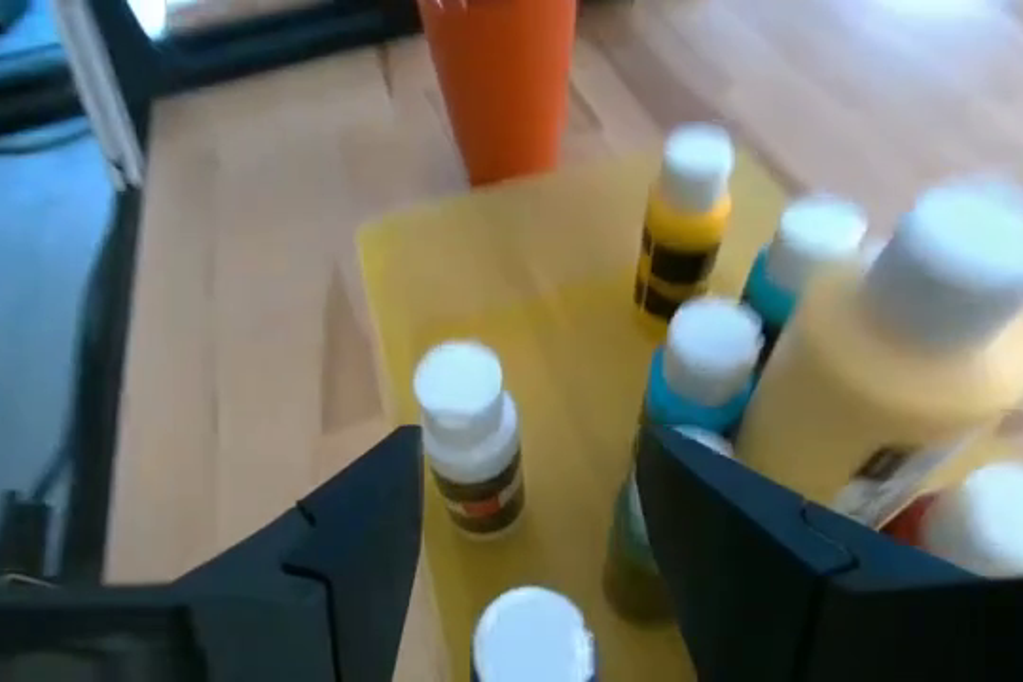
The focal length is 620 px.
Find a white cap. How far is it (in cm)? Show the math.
Pixel: (717, 340)
Edge pixels: (700, 404), (723, 299)
Size in the image = √((723 - 700)² + (404 - 299)²) = 107 px
True size ≈ 3.4 cm
Depth = focal length · true size / size in the image = 620 · 3.4 / 107 = 19.7 cm
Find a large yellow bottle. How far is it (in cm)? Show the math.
Pixel: (910, 353)
Edge pixels: (839, 270), (980, 432)
Size in the image = √((980 - 839)² + (432 - 270)²) = 215 px
True size ≈ 4.5 cm
Depth = focal length · true size / size in the image = 620 · 4.5 / 215 = 13.0 cm
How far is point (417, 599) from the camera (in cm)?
24.6
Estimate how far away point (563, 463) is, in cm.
27.4
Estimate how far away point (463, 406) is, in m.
0.18
